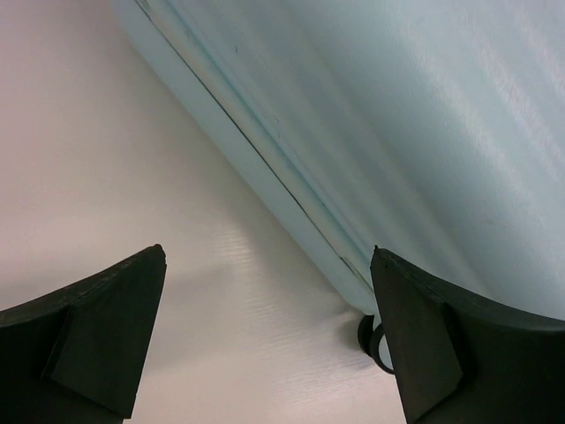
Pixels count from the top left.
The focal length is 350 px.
- viewer distance to the luggage shell @ 424,132 (mm): 143
- viewer distance to the wheel @ 372,340 (mm): 357
- viewer distance to the point at 398,57 (mm): 136
- viewer distance to the point at 76,106 (mm): 326
- viewer distance to the point at 106,178 (mm): 326
- viewer distance to the point at 239,406 (mm): 332
- the point at 410,148 z-depth (mm): 148
- the point at 445,289 vs the point at 18,316 closest: point at 18,316
